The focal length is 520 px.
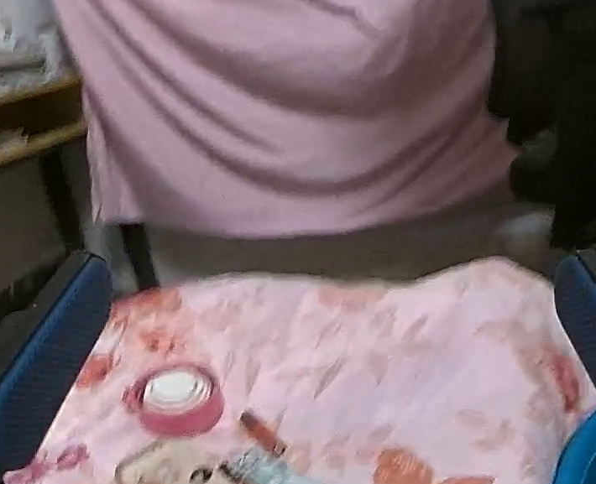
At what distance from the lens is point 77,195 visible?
156.5 centimetres

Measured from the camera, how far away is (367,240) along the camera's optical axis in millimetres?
1248

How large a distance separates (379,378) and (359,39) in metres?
0.832

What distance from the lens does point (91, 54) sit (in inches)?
46.53

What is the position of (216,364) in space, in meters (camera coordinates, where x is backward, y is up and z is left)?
(-0.357, -0.088, 0.056)

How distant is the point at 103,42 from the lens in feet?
3.849

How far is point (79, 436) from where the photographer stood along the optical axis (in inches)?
11.66

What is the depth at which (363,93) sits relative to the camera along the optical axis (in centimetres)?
101.7

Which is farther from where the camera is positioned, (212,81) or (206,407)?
(212,81)

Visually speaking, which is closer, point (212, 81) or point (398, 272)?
point (212, 81)

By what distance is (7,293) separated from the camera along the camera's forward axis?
1.391 metres

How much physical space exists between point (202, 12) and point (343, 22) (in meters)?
0.330

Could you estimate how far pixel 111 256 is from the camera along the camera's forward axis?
1.613 metres

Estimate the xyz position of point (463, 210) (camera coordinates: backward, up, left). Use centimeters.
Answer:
(-105.9, 5.9, -34.9)

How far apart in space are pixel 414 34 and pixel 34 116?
0.988 metres

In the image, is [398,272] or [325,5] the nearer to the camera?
[325,5]

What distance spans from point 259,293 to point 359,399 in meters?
0.149

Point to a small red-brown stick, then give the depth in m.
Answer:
(264, 429), 0.292 m
